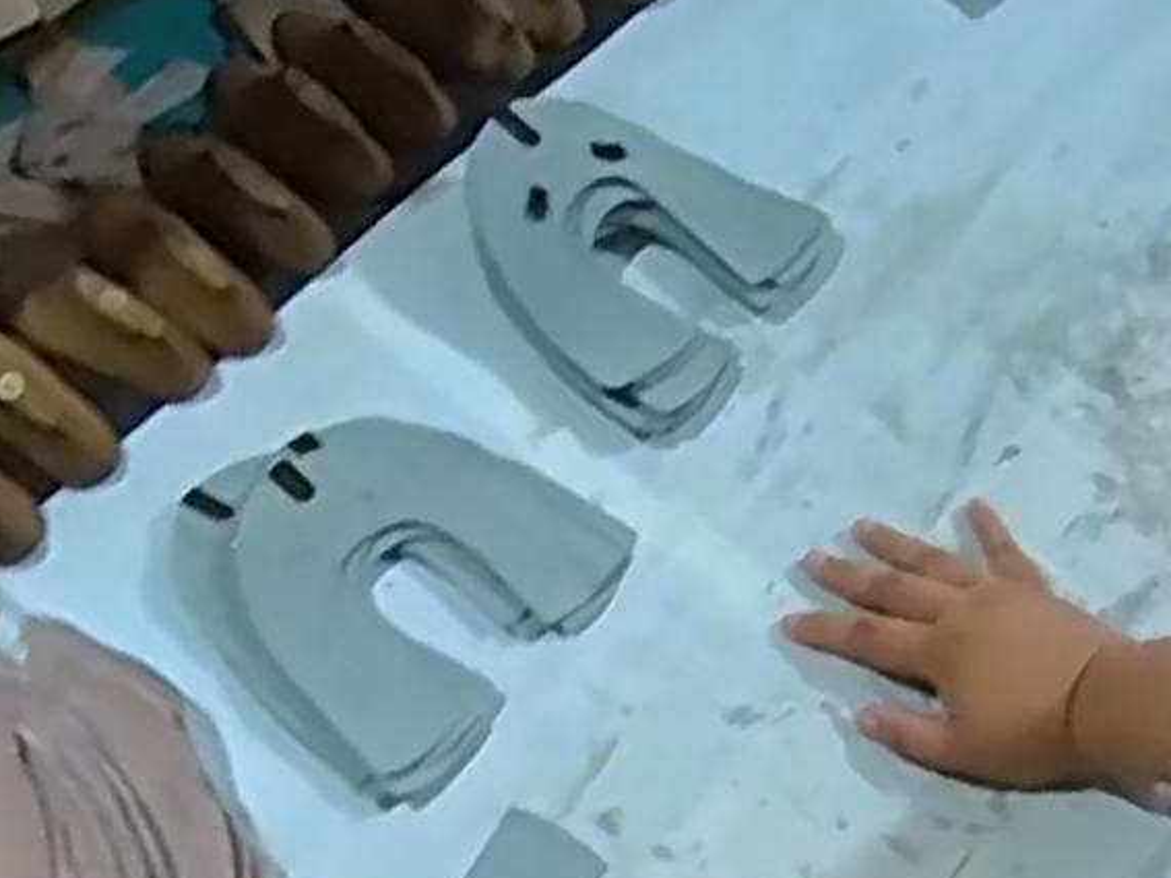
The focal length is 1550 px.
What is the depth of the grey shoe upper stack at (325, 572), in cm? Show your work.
Edges: (188, 490), (479, 747)
Actual size ≈ 19.1 cm
Size in the image = sqrt((479 - 188)^2 + (747 - 490)^2) = 388 px
Distance = focal length * actual size / size in the image = 1550 * 19.1 / 388 = 76.3 cm
